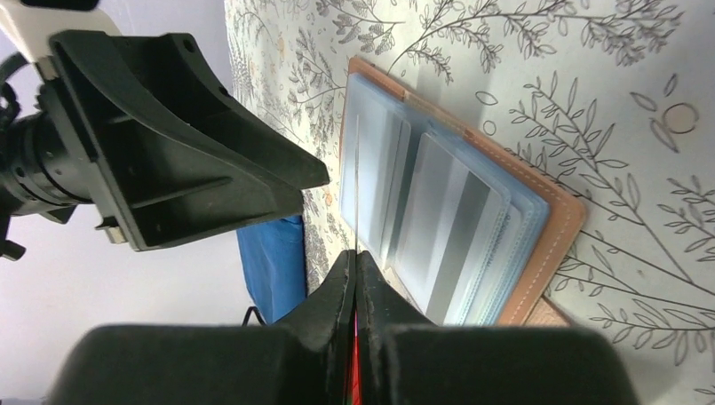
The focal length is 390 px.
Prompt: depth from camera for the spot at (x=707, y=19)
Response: Roughly 3.4 inches.

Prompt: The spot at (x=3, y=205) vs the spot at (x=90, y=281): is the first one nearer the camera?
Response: Yes.

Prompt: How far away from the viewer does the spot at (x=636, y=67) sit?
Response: Roughly 4.0 inches.

